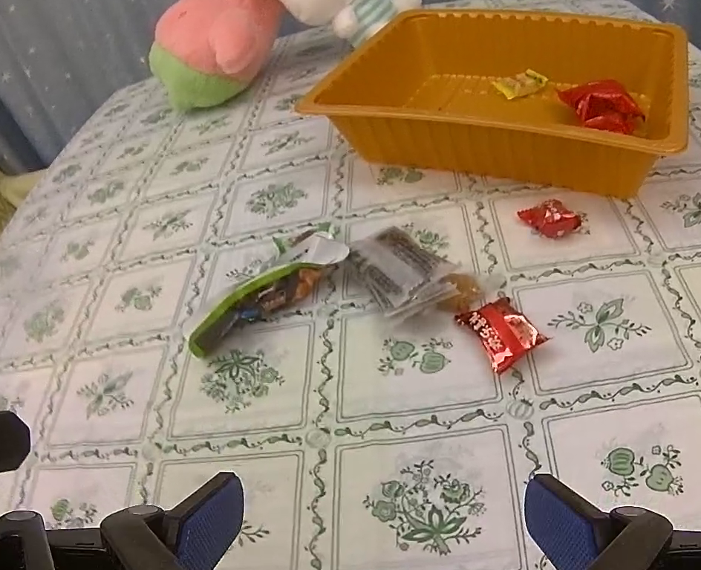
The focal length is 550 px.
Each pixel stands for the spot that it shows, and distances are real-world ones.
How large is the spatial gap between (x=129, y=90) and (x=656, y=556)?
0.940m

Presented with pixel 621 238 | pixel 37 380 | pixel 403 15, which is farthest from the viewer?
pixel 403 15

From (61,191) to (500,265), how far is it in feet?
1.689

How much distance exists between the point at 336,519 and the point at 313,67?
21.71 inches

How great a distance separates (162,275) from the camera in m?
0.413

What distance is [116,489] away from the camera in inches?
11.10

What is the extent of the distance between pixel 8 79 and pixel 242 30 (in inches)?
40.06

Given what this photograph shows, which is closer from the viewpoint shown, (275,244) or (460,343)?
(460,343)

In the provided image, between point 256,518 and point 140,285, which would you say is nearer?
point 256,518

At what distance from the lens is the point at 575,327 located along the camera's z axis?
280 millimetres

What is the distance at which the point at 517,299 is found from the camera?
30.5 cm

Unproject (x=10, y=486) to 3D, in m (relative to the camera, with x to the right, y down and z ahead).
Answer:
(-0.229, 0.125, 0.302)

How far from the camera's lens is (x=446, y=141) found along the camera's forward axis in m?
0.378

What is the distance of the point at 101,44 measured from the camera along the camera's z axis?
1.021 metres

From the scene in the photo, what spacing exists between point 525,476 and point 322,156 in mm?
325

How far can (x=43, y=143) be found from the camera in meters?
1.294

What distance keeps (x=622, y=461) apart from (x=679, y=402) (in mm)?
45

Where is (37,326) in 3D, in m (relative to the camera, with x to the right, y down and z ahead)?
(-0.266, 0.028, 0.418)

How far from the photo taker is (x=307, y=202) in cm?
42.9

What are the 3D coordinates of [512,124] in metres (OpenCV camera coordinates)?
(0.097, -0.100, 0.322)

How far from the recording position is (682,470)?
0.207m

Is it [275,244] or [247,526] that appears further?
[275,244]

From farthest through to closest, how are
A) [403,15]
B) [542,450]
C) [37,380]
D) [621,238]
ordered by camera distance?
[403,15] → [37,380] → [621,238] → [542,450]
